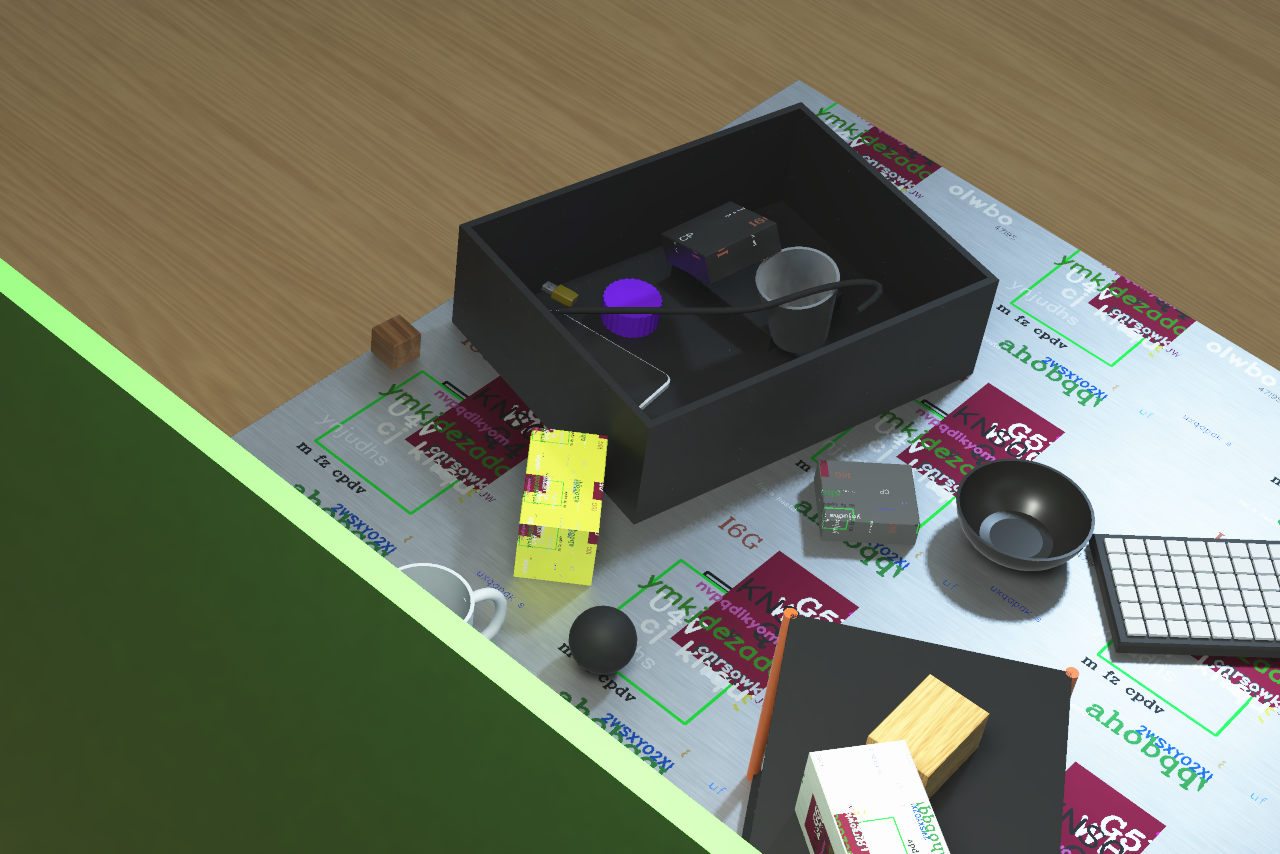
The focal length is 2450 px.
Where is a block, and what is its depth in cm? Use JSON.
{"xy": [934, 730], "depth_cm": 171.8}
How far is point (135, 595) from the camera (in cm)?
165.2
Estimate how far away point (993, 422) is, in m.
2.302
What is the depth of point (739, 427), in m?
2.159
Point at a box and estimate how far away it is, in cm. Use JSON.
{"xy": [866, 502], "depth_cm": 217.0}
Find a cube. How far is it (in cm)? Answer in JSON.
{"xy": [395, 342], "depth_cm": 224.3}
